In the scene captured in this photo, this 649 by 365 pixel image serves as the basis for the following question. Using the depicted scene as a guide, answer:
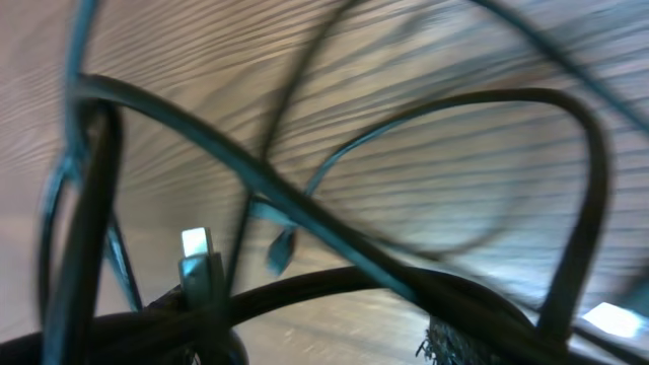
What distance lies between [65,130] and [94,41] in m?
0.132

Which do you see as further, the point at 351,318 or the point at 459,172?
the point at 351,318

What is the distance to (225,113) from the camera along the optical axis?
0.223 meters

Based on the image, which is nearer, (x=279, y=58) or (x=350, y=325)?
(x=279, y=58)

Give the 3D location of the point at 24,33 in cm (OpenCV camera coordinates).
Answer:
(-30.0, -14.9, 33.0)

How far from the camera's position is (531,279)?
0.157 metres

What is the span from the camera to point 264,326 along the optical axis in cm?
28.2

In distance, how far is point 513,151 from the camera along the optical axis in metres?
0.143

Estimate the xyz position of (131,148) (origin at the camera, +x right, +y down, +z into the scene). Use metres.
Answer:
(-0.172, -0.029, 0.296)

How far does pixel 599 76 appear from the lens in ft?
0.398

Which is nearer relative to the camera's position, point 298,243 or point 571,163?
point 571,163

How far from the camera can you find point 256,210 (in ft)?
0.781

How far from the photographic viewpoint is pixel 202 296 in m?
0.088

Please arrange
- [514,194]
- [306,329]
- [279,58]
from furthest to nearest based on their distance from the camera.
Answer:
[306,329]
[279,58]
[514,194]

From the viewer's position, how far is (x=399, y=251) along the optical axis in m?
0.190

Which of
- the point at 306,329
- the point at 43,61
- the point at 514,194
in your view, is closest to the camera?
the point at 514,194

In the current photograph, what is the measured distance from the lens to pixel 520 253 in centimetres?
15.6

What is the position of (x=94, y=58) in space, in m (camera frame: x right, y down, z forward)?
(-0.196, -0.106, 0.281)

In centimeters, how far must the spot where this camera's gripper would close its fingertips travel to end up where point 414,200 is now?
9.7

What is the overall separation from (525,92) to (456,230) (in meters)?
0.072

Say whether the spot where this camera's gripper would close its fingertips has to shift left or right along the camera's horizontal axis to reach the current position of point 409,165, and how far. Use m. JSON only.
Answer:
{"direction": "right", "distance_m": 0.045}

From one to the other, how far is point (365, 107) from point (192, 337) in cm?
13.1

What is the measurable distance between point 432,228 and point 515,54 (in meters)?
0.090

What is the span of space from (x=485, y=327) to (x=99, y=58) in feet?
1.097

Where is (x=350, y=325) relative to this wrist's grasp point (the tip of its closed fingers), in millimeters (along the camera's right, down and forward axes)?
(20, 67, 134)

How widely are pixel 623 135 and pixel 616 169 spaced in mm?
14

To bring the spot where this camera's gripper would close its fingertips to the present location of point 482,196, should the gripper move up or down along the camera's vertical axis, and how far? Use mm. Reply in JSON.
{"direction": "up", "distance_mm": 28}
